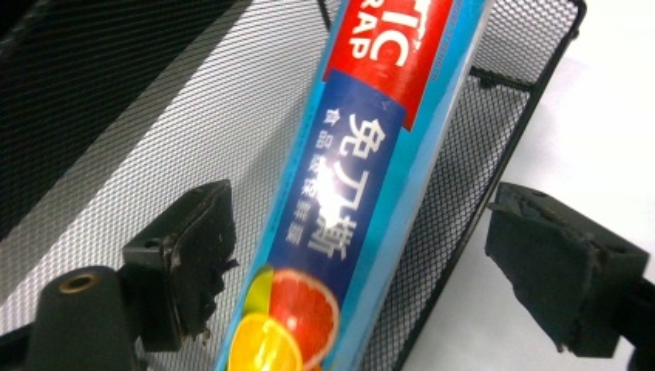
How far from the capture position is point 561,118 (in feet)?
0.706

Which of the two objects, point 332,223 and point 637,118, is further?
point 637,118

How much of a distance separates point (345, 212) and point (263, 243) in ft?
0.116

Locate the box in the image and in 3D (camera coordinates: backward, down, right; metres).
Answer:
(363, 176), at (-0.115, -0.003, 0.013)

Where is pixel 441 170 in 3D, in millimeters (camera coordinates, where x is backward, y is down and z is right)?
(-222, -9, 75)

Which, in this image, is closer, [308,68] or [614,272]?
[614,272]

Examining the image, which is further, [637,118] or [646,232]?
[637,118]

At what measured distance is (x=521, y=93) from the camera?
0.224 meters

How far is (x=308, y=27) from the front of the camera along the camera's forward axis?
10.35 inches

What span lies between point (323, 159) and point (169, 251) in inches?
2.51

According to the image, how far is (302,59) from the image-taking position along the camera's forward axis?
0.887 feet

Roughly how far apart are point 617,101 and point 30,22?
30.9 cm

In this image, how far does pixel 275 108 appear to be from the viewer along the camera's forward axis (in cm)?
27.6

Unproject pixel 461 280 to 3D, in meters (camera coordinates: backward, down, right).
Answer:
(-0.197, 0.056, 0.079)

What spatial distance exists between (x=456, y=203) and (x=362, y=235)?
118 millimetres

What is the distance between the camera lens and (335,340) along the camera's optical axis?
0.120 meters

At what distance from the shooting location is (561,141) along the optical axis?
210 mm

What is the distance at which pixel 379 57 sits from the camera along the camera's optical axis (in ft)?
0.378
